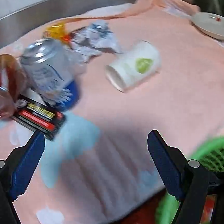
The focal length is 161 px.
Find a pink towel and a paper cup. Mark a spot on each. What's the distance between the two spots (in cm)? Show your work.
Pink towel: pixel (186, 95), depth ≈ 25.0 cm
Paper cup: pixel (133, 69), depth ≈ 24.5 cm
Gap across the image ≈ 10.9 cm
Depth gap = 25.0 - 24.5 = 0.5 cm
Distance = sqrt(gap across the image^2 + depth gap^2) = sqrt(10.9^2 + 0.5^2) = 10.9 cm
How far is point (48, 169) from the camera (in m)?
0.20
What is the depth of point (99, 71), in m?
0.33
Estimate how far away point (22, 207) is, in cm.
15.6
